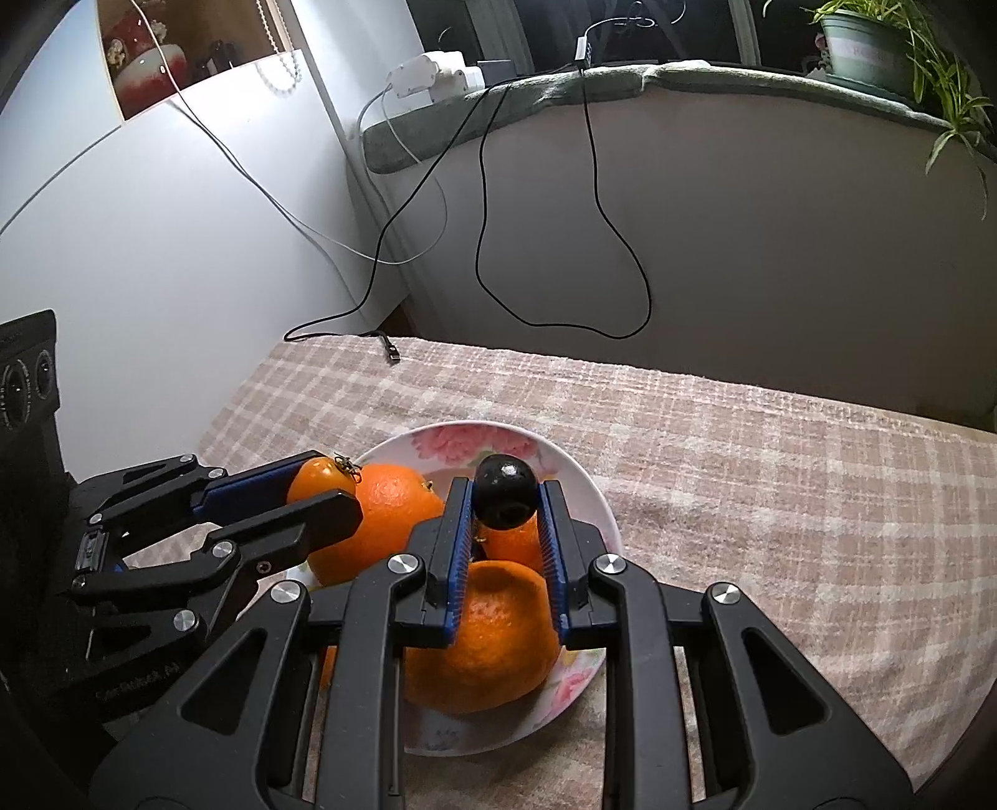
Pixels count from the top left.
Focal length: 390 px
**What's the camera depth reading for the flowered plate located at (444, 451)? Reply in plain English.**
Estimated at 219 mm.

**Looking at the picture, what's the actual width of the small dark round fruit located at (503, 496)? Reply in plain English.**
My estimate is 20 mm.

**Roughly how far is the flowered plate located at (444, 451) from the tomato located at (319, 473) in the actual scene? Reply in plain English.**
Roughly 105 mm.

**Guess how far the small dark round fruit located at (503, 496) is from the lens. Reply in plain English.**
Its depth is about 110 mm.

